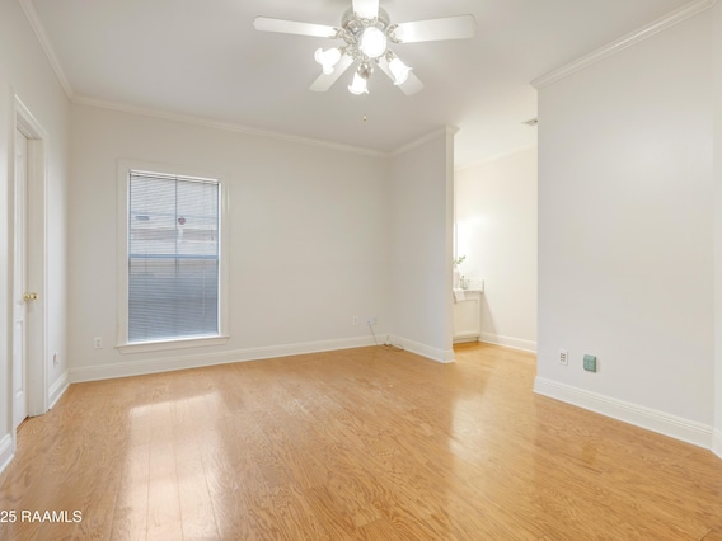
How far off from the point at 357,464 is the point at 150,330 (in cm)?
302

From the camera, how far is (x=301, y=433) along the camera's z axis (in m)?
2.46

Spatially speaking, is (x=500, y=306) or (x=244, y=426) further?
(x=500, y=306)

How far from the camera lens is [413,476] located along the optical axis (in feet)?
6.21

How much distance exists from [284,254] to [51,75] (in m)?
2.62

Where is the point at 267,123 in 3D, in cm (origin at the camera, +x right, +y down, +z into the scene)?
(-109, -172, 424)

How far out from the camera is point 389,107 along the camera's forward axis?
372 centimetres

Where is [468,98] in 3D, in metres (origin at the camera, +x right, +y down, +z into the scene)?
(1.07, -1.71, 3.47)

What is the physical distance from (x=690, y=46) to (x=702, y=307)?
1.68 metres

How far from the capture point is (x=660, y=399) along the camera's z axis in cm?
233

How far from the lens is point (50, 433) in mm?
2505

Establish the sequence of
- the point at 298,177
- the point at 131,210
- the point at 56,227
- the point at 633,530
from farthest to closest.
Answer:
the point at 298,177 > the point at 131,210 > the point at 56,227 > the point at 633,530

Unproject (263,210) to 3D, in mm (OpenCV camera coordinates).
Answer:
(-1201, -755, 4505)

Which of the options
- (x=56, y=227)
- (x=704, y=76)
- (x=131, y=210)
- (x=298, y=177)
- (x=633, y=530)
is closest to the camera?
(x=633, y=530)

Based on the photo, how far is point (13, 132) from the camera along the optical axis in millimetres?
2230

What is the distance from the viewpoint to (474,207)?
5651mm

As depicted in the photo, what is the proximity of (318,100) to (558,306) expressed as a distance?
9.82ft

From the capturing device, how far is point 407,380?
11.7ft

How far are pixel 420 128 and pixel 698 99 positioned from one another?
8.72ft

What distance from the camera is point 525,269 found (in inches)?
192

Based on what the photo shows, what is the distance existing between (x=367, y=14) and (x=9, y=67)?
2122 mm

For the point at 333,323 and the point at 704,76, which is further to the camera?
the point at 333,323

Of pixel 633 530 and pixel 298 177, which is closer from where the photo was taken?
pixel 633 530
